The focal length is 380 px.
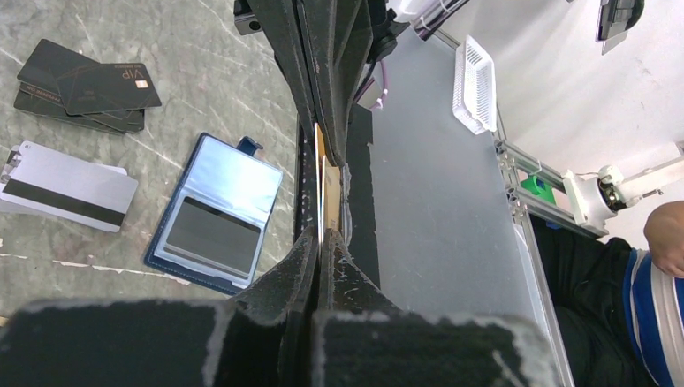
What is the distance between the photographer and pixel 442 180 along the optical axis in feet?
2.234

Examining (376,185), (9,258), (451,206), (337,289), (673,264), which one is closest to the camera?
(337,289)

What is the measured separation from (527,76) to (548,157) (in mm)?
685

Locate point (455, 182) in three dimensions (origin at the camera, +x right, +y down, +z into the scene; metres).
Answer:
(0.210, -0.020, 0.707)

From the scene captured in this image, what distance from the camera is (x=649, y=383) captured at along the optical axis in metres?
0.860

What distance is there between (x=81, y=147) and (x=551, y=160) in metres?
1.977

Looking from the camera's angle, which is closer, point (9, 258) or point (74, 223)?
point (9, 258)

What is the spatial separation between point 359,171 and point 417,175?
0.442 ft

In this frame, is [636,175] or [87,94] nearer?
[87,94]

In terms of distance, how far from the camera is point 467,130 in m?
0.816

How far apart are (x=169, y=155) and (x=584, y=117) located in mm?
1686

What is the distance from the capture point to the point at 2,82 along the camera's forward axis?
0.326 meters

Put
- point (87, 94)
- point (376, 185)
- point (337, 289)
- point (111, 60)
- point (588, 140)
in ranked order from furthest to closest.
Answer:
point (588, 140) > point (376, 185) > point (111, 60) > point (87, 94) > point (337, 289)

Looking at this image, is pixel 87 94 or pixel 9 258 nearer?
pixel 9 258

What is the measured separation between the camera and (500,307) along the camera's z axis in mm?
642

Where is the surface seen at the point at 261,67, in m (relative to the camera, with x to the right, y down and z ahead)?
(-0.111, -0.172, 0.521)

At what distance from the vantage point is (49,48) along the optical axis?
0.352 metres

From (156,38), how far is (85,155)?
0.570 feet

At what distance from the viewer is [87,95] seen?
1.164 ft

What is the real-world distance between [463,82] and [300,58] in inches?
29.30

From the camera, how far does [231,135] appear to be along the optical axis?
450 millimetres

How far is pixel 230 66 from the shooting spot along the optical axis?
488 millimetres

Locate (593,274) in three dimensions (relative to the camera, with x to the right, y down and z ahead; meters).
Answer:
(0.651, 0.210, 0.982)
